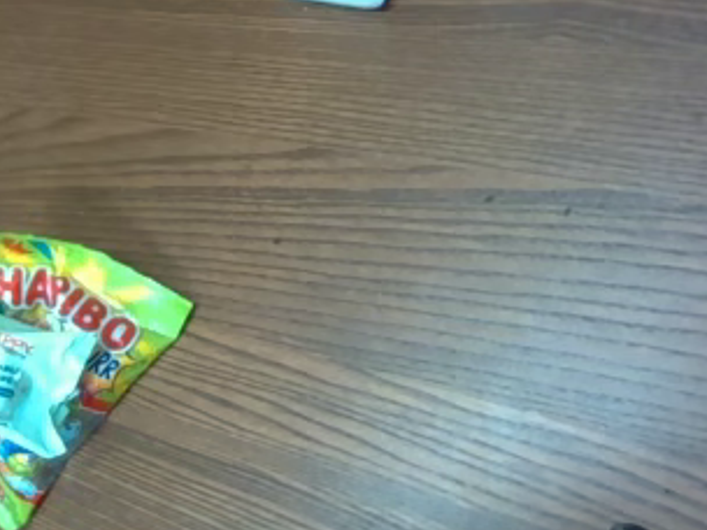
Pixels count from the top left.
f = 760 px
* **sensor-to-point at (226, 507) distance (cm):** 42.2
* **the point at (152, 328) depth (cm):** 44.1
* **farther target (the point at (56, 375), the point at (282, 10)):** point at (282, 10)
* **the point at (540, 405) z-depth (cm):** 39.6
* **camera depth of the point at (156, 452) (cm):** 44.0
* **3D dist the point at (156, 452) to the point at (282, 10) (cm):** 29.1
